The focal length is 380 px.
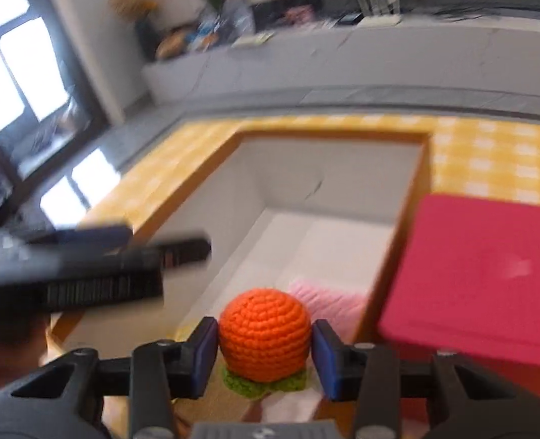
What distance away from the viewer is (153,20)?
2347 mm

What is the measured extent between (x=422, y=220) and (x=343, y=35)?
1.634 m

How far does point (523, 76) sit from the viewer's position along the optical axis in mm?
1255

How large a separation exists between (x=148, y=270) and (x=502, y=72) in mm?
1688

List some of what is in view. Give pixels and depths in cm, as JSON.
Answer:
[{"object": "checked tabletop", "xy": [533, 161], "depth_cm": 39.4}, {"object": "box", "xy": [321, 211], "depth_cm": 42.6}, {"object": "red lid", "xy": [488, 277], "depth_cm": 17.4}]

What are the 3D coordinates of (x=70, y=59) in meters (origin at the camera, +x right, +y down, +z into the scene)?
(-1.406, -1.151, 2.244)

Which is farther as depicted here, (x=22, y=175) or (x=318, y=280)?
(x=22, y=175)

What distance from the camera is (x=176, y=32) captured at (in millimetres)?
2222

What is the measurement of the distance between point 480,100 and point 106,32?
2365mm

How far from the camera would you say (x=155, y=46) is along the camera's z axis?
2333 millimetres

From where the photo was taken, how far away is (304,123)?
627mm

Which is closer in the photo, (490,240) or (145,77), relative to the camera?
(490,240)

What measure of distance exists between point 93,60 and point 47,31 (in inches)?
17.04

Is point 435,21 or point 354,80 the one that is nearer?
point 435,21

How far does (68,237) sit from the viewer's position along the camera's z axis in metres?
0.223

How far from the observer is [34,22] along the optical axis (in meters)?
2.278

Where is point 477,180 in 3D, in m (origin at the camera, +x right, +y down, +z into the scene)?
(0.245, -0.048, 0.397)

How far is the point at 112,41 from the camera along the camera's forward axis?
2312 millimetres
